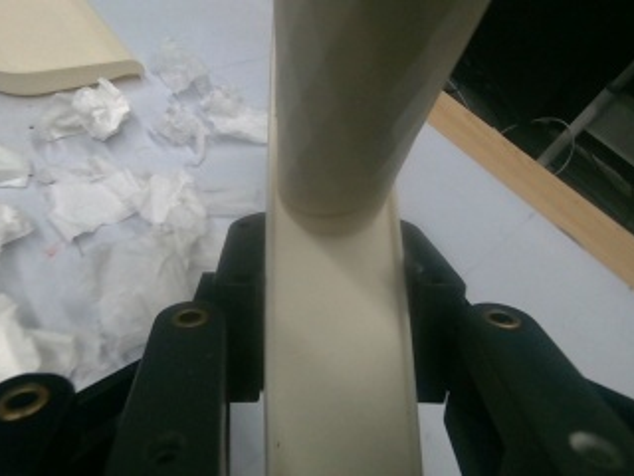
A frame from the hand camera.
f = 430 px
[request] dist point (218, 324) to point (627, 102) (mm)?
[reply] Estimated: 1602 mm.
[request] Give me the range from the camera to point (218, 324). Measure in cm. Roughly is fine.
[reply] Estimated at 7 cm.
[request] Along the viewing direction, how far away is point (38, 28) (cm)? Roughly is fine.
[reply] 30 cm, roughly.
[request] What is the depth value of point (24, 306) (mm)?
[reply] Point (24, 306) sits about 183 mm away.
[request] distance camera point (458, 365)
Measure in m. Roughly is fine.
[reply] About 0.08 m from the camera.
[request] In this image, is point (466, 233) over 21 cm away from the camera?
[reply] Yes.
